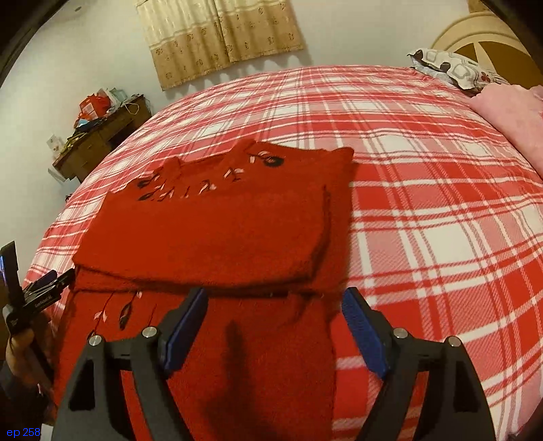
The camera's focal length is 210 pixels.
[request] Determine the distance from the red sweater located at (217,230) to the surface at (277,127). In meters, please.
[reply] The distance is about 0.236 meters.
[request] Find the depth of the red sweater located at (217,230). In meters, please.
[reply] Depth: 0.178 meters.
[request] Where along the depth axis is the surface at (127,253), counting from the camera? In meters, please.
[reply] Its depth is about 0.191 meters.
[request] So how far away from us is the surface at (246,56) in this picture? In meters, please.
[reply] I'd estimate 1.393 meters.
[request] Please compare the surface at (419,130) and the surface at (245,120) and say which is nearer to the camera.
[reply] The nearer one is the surface at (419,130).
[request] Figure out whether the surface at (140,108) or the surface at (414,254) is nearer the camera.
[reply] The surface at (414,254) sits closer.
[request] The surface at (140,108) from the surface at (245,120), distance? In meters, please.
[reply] roughly 2.283 meters
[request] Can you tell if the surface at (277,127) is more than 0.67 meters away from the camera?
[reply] no
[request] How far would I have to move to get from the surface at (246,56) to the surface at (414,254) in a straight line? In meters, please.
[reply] Somewhere around 2.109 meters.
